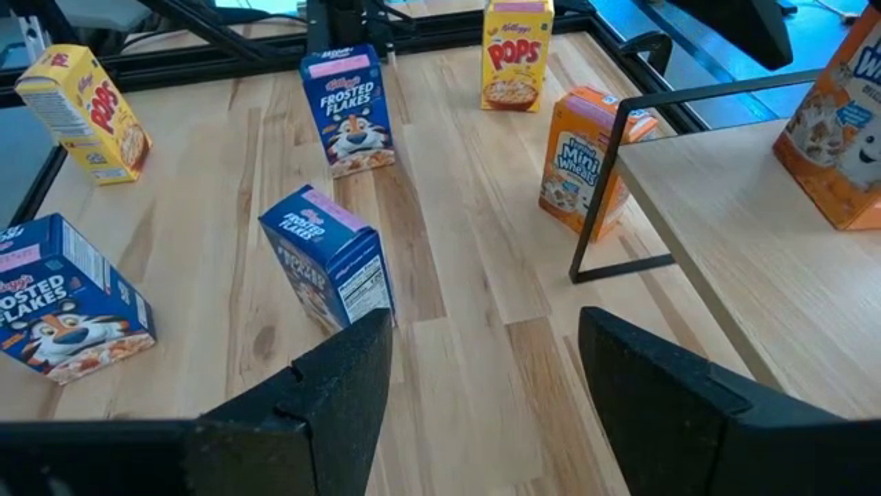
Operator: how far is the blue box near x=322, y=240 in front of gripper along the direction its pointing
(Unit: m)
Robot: The blue box near x=322, y=240: 0.165 metres.
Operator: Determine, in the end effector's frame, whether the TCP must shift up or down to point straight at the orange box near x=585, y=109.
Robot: It's up in the gripper's frame.
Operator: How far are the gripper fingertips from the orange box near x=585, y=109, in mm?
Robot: Roughly 296 millimetres.
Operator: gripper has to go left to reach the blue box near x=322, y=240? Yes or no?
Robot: Yes
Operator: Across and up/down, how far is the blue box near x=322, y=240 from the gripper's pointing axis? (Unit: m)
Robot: Move the gripper 0.089 metres to the left and 0.036 metres down.
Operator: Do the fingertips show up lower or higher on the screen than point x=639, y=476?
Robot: The fingertips are higher in the picture.
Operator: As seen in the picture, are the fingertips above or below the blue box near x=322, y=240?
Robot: The fingertips appear below the blue box near x=322, y=240 in the picture.
